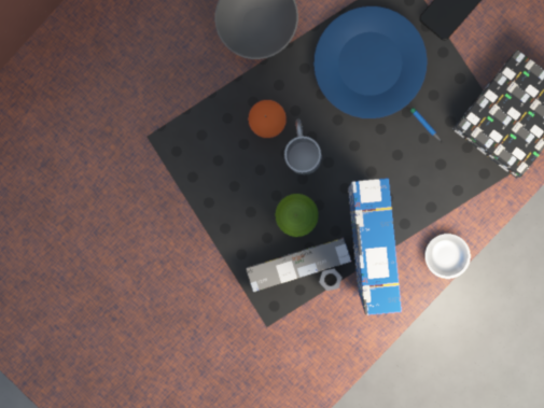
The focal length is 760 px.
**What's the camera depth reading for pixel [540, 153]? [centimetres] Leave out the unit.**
139

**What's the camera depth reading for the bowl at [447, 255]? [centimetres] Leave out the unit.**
144

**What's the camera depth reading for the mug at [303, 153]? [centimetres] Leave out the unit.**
147

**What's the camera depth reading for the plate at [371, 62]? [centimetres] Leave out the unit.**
146

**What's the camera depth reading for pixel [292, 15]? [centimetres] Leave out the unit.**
144

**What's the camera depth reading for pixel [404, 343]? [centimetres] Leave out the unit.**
218

